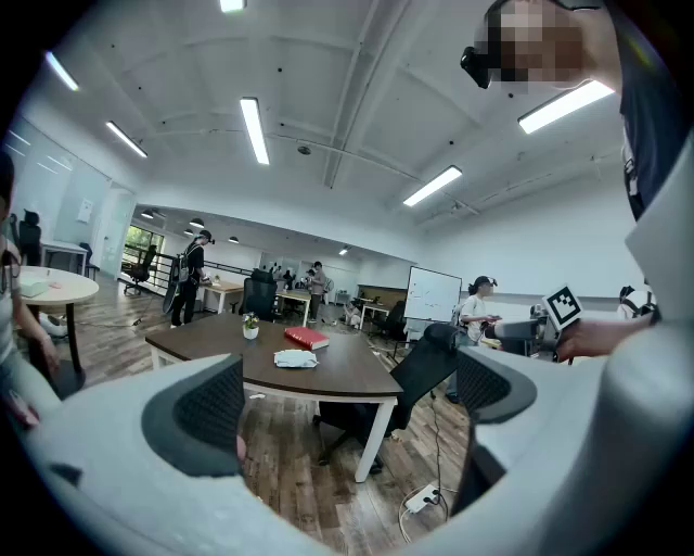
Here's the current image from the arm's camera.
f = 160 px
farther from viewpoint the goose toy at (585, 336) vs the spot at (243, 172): Can't see any goose toy
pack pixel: (294, 359)
